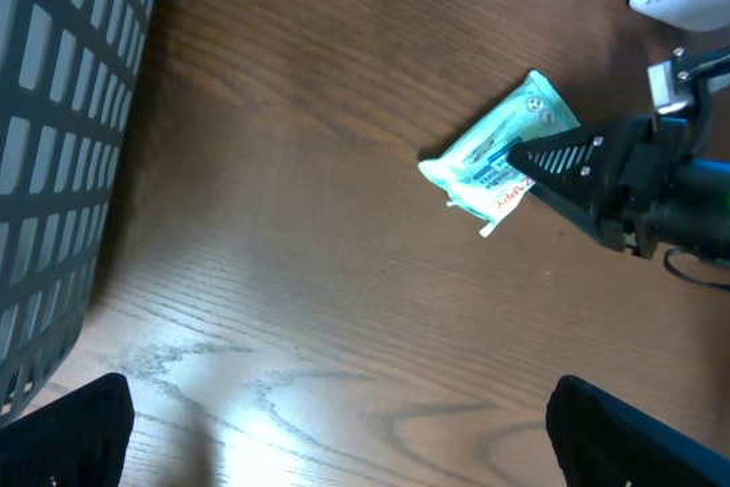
Q1. Sideways move to line up with the packet, please.
Options: 11.7 centimeters right | 11.7 centimeters left
A1. 11.7 centimeters right

Q2. find the forward offset of the packet from the fingertips along the tool axis
Options: 12.1 centimeters | 54.5 centimeters | 5.7 centimeters | 25.7 centimeters
A2. 25.7 centimeters

